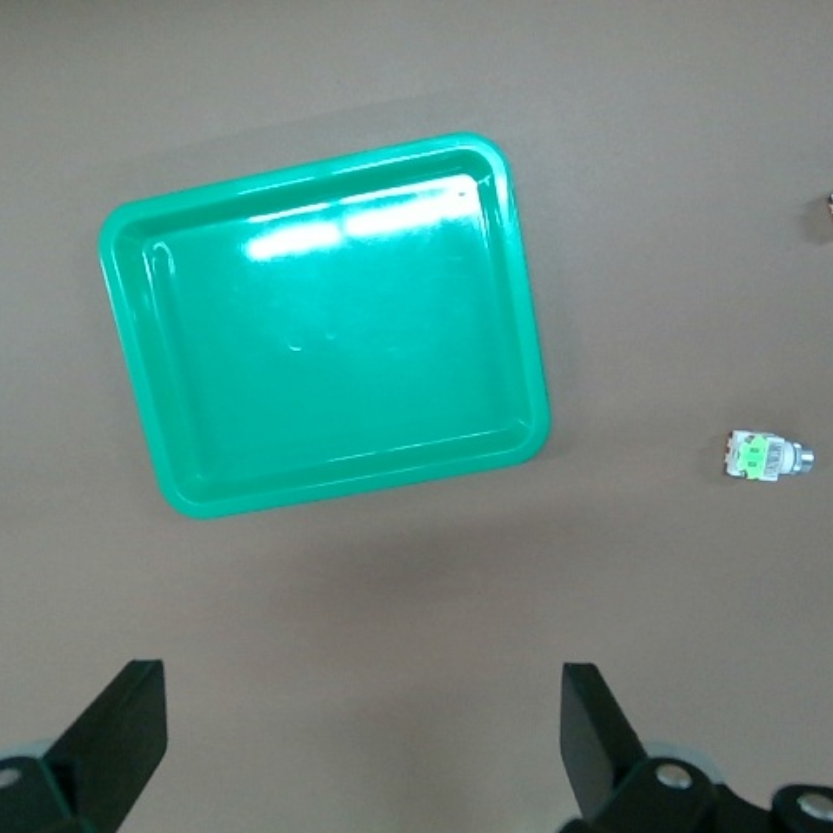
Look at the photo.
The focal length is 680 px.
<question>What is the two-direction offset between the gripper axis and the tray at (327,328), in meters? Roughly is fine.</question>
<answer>left by 0.06 m and up by 0.11 m</answer>
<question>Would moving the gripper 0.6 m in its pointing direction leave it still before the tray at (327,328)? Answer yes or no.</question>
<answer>no</answer>
